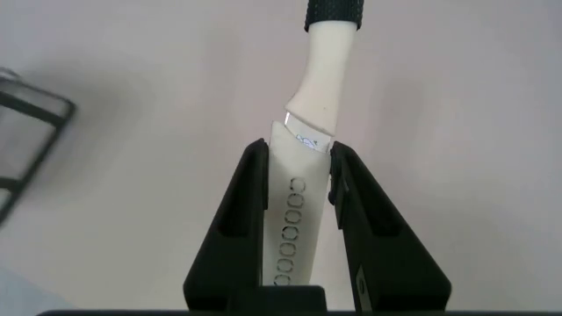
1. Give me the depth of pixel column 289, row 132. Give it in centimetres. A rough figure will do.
I'd estimate 11 centimetres.
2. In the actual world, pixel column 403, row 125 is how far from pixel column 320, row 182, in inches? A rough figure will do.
Straight line: 7 inches.
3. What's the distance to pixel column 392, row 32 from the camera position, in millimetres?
Its depth is about 309 millimetres.
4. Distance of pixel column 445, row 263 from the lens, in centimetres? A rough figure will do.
Depth: 23 centimetres.
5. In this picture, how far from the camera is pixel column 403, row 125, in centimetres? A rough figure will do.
Close to 27 centimetres.
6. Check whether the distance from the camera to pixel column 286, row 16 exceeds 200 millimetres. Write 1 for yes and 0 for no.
1
